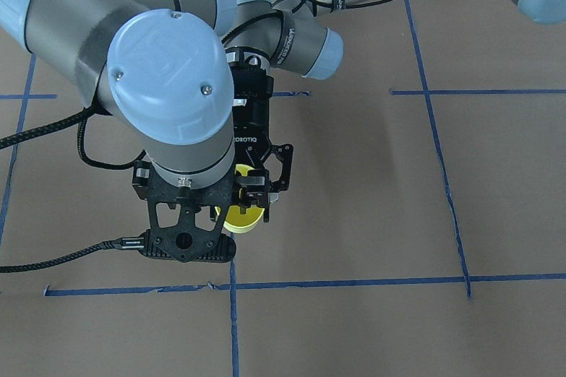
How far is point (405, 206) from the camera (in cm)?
91.4
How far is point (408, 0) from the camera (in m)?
1.125
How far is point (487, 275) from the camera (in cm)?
86.1
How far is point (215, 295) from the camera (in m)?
0.823
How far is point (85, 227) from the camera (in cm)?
87.0
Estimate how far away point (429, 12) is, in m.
1.115
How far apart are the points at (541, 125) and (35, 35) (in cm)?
97.5
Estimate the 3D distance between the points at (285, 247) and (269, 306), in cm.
11.1
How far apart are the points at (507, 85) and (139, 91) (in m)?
0.958
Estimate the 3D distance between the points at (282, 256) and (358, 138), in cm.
28.8
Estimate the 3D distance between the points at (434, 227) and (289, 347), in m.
0.342
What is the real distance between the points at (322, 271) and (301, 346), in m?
0.132
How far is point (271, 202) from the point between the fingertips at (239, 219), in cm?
4.8
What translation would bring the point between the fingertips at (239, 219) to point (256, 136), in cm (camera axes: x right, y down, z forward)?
2.3, -11.3, 0.5
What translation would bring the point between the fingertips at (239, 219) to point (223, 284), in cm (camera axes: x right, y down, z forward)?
-3.6, 10.5, 16.9
